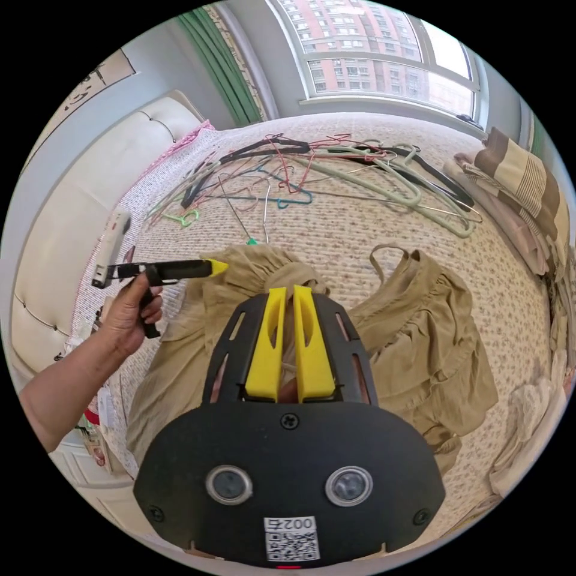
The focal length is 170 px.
which is nearer, point 386,404 or point 382,282 Answer: Point 386,404.
Point 407,328 — depth, in centimeters? Roughly is fine. Answer: 18 cm.
Point 377,417 is it farther from camera than point 254,173? Write 1 for yes and 0 for no. Answer: 0
What's the length of the vector from point 382,282 to point 232,171, in centimeters? Roughly is fine. Answer: 68 cm.
